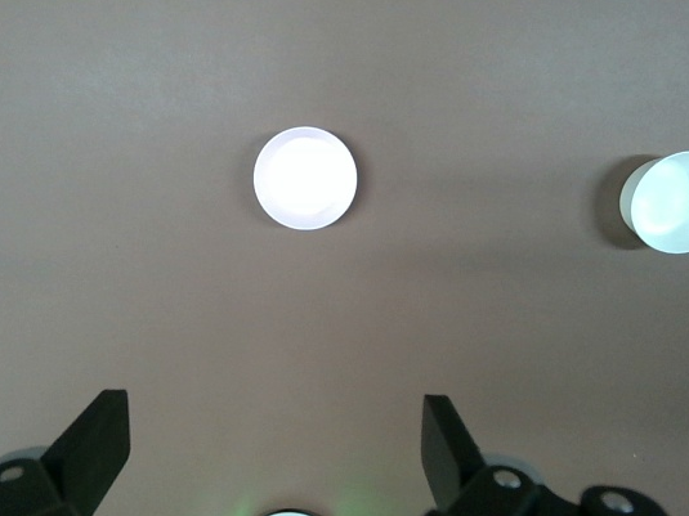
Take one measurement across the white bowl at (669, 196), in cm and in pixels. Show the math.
Actual span ≈ 11.0 cm
Edges: (667, 157), (667, 252)
Span in the image = 252 - 157 = 95 px
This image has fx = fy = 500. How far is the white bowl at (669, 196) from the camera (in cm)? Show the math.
Distance = focal length × actual span / span in the image = 500 × 11.0 / 95 = 57.9 cm
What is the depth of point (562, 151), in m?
0.602
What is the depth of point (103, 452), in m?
0.133
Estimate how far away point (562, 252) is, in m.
0.625
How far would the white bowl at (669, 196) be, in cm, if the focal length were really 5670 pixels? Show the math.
Distance = focal length × actual span / span in the image = 5670 × 11.0 / 95 = 656.5 cm
